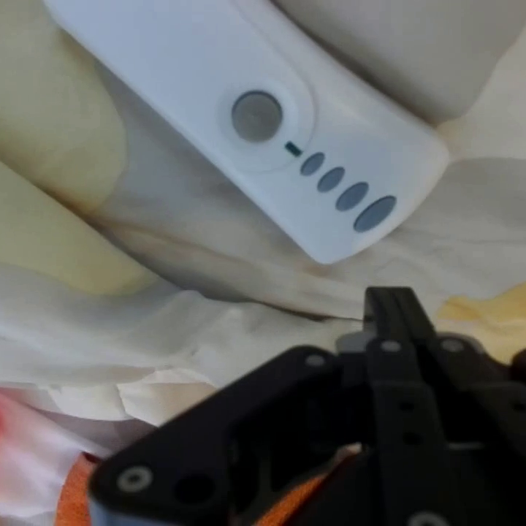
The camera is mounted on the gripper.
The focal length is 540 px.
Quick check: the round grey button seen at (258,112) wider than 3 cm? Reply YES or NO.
NO

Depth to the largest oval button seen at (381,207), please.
17.9 cm

